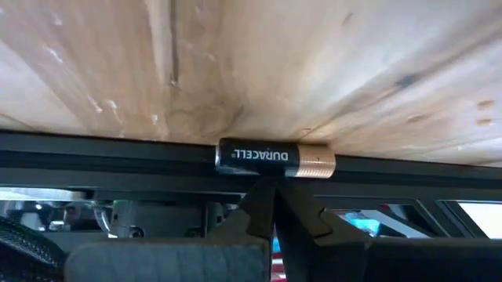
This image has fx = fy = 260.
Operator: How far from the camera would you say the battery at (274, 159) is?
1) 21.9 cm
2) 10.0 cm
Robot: 2) 10.0 cm
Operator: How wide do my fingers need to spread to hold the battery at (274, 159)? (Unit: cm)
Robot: 1.4 cm.
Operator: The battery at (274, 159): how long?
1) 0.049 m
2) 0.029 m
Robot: 1) 0.049 m
